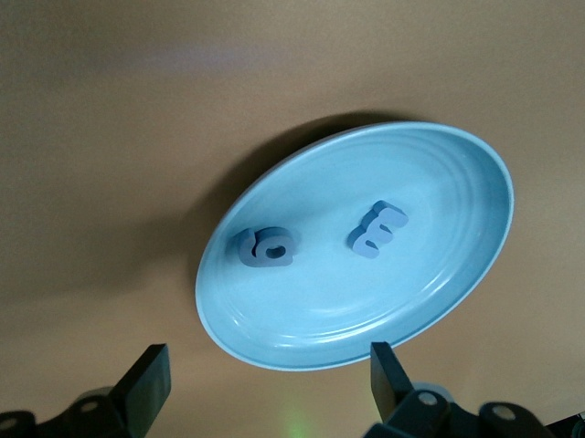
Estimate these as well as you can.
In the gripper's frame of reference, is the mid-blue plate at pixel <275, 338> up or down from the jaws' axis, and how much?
Down 0.033 m
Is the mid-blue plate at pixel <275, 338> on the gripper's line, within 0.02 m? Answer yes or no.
No
